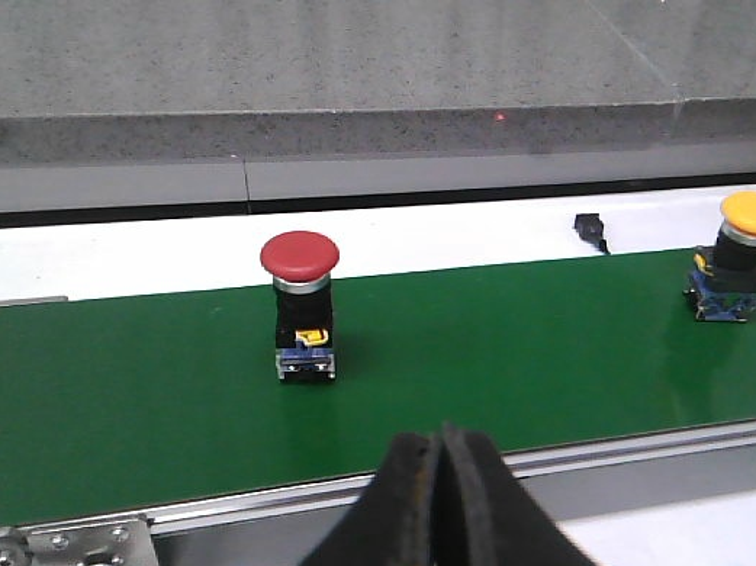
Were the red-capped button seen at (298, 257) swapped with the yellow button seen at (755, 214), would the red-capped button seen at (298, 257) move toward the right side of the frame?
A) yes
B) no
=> A) yes
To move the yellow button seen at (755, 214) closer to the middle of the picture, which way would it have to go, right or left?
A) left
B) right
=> A) left
